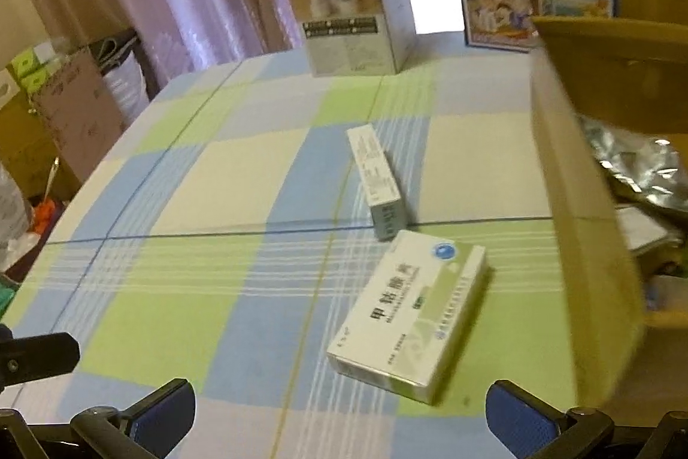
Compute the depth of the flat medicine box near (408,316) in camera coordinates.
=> Approx. 28.9 centimetres
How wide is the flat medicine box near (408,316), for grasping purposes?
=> Approx. 7.6 centimetres
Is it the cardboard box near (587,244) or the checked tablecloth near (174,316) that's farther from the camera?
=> The checked tablecloth
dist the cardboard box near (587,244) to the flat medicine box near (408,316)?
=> Approx. 12.3 centimetres
